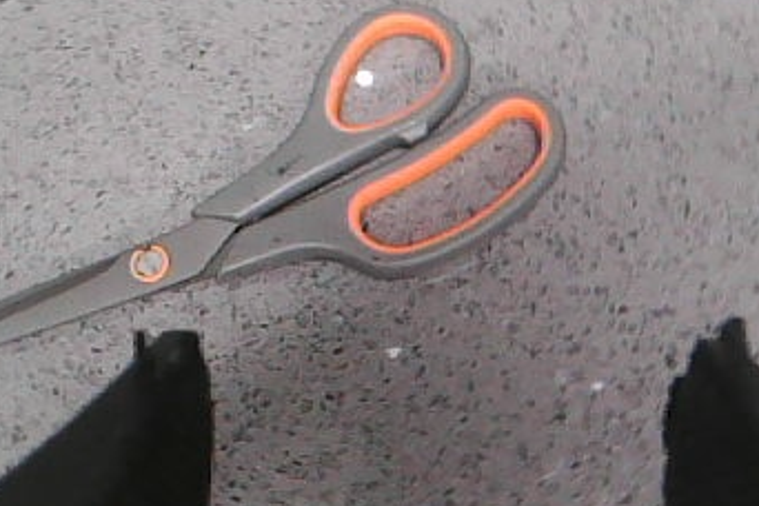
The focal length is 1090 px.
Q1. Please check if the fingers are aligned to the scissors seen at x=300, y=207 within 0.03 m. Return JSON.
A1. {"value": false}

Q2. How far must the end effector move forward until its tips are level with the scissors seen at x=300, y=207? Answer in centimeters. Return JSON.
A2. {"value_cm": 17.7}

